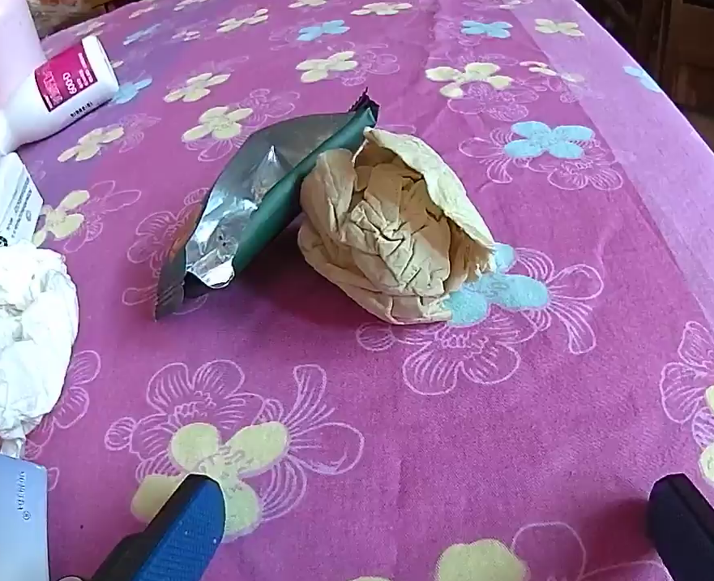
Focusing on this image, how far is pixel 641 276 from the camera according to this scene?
0.143m

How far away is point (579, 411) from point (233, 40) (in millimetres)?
350

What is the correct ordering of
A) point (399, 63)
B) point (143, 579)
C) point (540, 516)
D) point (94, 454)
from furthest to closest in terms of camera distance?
1. point (399, 63)
2. point (94, 454)
3. point (540, 516)
4. point (143, 579)

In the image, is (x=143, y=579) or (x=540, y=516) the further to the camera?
(x=540, y=516)

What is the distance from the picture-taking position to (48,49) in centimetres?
51.7

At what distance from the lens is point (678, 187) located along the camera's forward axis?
0.172 metres

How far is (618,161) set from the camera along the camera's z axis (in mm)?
186

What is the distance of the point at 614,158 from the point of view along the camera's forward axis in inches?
7.39

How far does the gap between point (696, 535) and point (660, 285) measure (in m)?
0.092

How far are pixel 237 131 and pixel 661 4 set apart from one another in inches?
46.53

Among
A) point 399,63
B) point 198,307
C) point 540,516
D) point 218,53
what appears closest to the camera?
point 540,516

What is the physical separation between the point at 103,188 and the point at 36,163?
9.9 cm

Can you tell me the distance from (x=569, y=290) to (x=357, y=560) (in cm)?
9.9

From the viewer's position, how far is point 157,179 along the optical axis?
0.218 metres

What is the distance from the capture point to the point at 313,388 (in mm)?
133

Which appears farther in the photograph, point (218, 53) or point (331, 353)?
point (218, 53)

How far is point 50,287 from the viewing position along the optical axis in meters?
0.146

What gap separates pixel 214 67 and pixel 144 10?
32.7 cm

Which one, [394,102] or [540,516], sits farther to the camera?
[394,102]

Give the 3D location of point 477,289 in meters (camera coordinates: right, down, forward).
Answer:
(0.036, -0.001, 0.148)

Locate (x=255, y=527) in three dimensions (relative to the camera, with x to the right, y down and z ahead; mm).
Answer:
(-26, 56, 109)

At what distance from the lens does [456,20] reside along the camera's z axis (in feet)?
1.038

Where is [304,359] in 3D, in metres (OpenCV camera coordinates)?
(-0.015, 0.019, 0.139)
